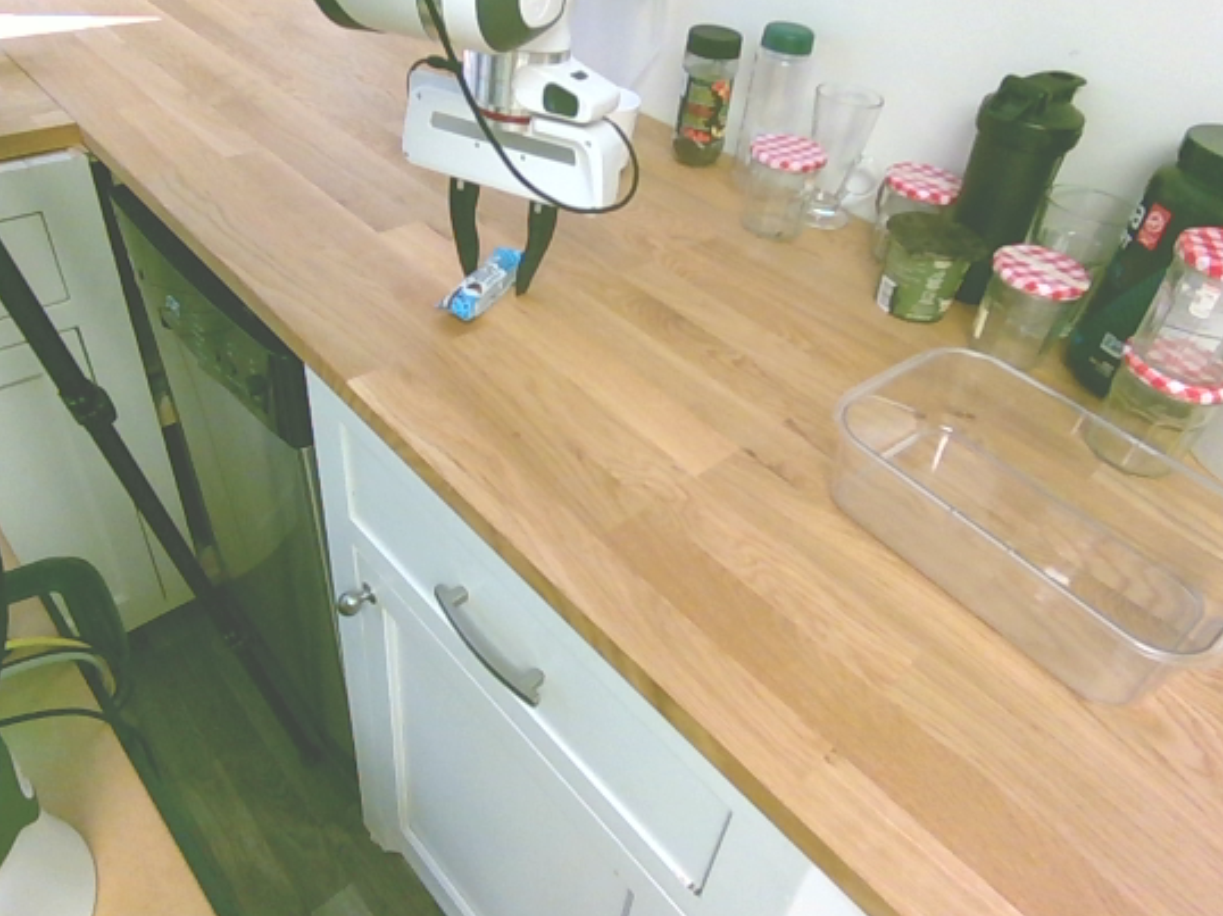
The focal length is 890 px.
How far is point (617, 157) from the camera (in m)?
0.751
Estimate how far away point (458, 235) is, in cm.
82.5
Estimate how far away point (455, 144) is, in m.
0.776
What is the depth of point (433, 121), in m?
0.778
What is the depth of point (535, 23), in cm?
62.6
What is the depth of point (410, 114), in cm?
78.2
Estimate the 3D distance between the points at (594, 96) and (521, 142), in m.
0.078
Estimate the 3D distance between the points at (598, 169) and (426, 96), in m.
0.171
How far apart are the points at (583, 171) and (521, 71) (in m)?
0.092
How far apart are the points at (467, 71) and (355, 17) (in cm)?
10.6
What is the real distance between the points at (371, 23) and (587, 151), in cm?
18.7
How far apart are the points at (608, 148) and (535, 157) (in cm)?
6.4
